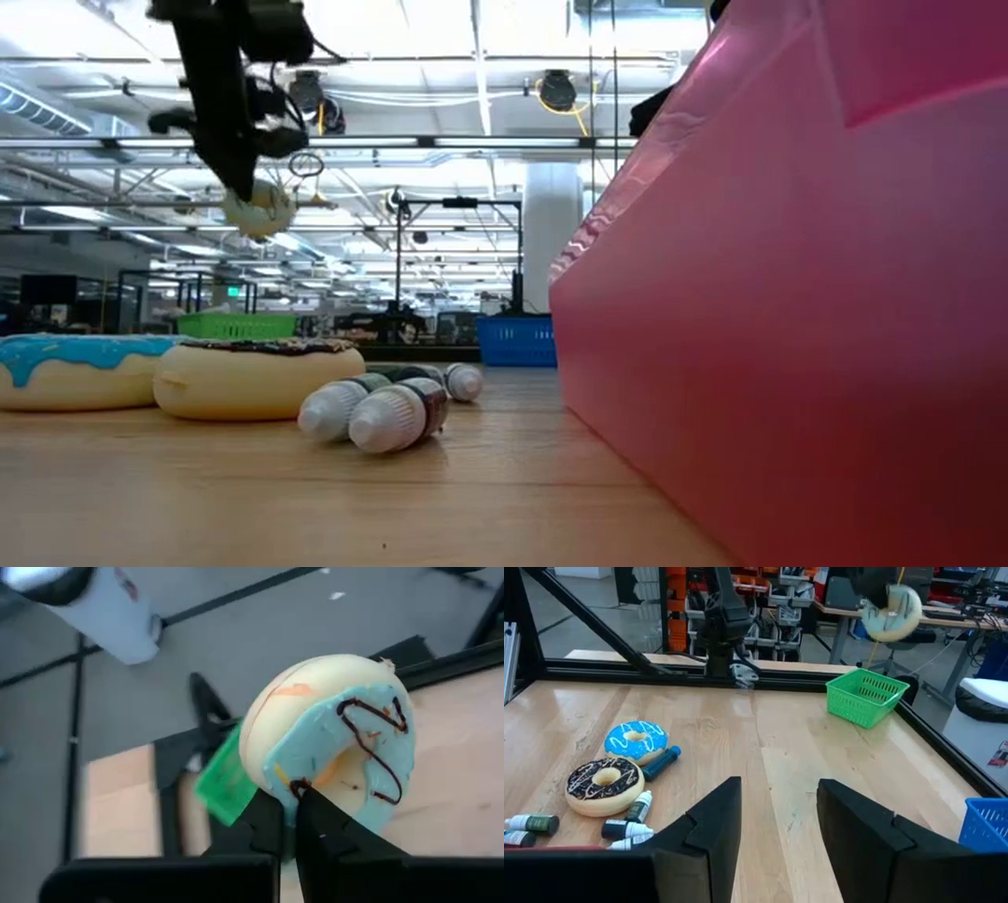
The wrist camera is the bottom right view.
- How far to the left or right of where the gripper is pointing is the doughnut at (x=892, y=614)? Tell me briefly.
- 21 cm right or so.
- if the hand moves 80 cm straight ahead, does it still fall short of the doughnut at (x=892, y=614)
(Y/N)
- N
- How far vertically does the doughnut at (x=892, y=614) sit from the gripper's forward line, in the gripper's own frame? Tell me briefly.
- Move 7 cm up.
